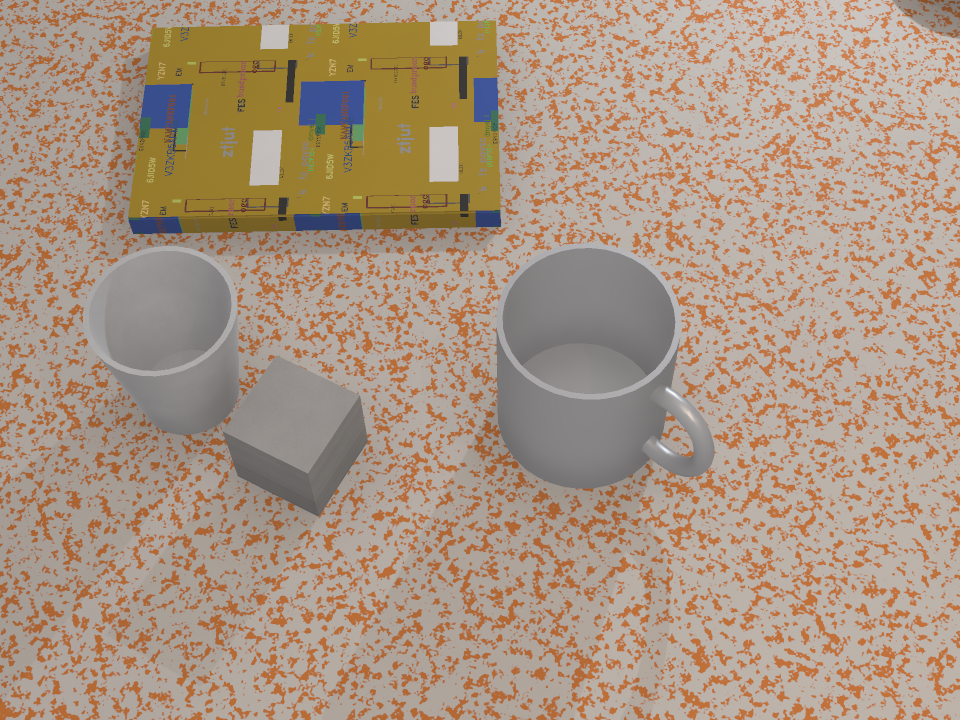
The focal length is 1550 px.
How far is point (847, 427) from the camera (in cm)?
80.8
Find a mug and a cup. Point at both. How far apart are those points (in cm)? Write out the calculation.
Mug: at (592, 347), depth ≈ 83.1 cm
Cup: at (169, 331), depth ≈ 82.0 cm
Gap in the image plane ≈ 22.5 cm
Depth gap = 83.1 − 82.0 = 1.1 cm
Distance = √(gap in the image plane² + depth gap²) = √(22.5² + 1.1²) = 22.5 cm
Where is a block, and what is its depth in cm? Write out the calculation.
Pixel: (296, 435)
Edges: (268, 490), (324, 378)
Size in the image = √((324 − 268)² + (490 − 378)²) = 125 px
Physical size ≈ 6.6 cm
Depth = focal length × physical size ÷ size in the image = 1550 × 6.6 ÷ 125 = 81.8 cm
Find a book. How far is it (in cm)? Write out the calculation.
Pixel: (318, 128)
Edges: (139, 131), (498, 123)
Size in the image = √((498 − 139)² + (131 − 123)²) = 359 px
Physical size ≈ 20.9 cm
Depth = focal length × physical size ÷ size in the image = 1550 × 20.9 ÷ 359 = 90.2 cm
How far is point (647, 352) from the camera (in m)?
0.805
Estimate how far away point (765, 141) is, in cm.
90.6
